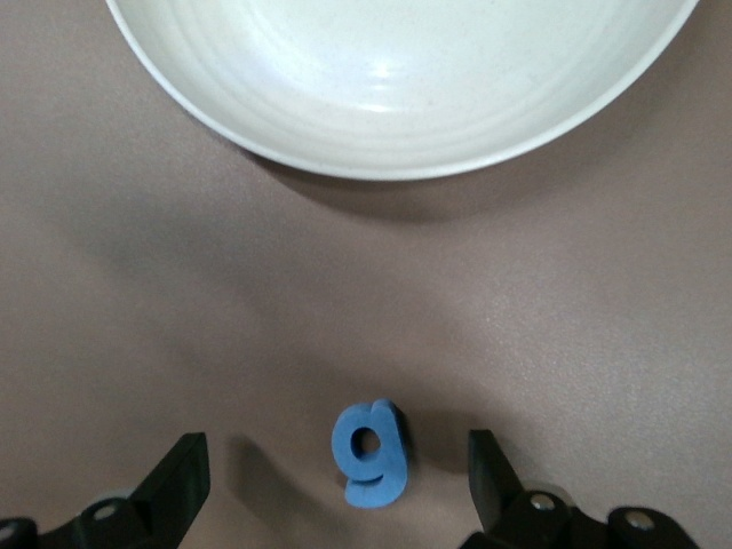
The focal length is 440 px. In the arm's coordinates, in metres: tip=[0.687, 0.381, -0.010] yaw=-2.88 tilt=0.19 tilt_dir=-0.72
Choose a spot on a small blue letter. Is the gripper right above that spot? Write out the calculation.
Small blue letter: at (378, 474)
Spot straight below the gripper: (339, 437)
Error right in the picture ≈ 0.016 m
Error up in the picture ≈ -0.007 m
Picture right, in the arm's axes = (cos(yaw), sin(yaw)) = (cos(-2.88), sin(-2.88)) = (-0.966, -0.259)
Picture up, in the arm's axes = (-sin(yaw), cos(yaw)) = (0.259, -0.966)
Move = error right × picture right + error up × picture up = 0.016 × (-0.966, -0.259) + (-0.007) × (0.259, -0.966) = (-0.017, 0.003) m
Goal = tip + move = (0.687, 0.381) + (-0.017, 0.003) = (0.670, 0.384) m
Distance to move = √((-0.017)² + 0.003²) = 0.017 m
Lined up (within 0.02 m)? 0.017 < 0.02, so yes
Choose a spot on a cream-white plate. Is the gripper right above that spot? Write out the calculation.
Cream-white plate: at (349, 88)
Spot straight below the gripper: (339, 437)
Error right in the picture ≈ 0.006 m
Error up in the picture ≈ 0.125 m
Picture right, in the arm's axes = (cos(yaw), sin(yaw)) = (cos(-2.88), sin(-2.88)) = (-0.966, -0.259)
Picture up, in the arm's axes = (-sin(yaw), cos(yaw)) = (0.259, -0.966)
Move = error right × picture right + error up × picture up = 0.006 × (-0.966, -0.259) + 0.125 × (0.259, -0.966) = (0.027, -0.122) m
Goal = tip + move = (0.687, 0.381) + (0.027, -0.122) = (0.714, 0.259) m
Distance to move = √(0.027² + (-0.122)²) = 0.125 m
Lined up (within 0.02 m)? 0.125 ≥ 0.02, so no
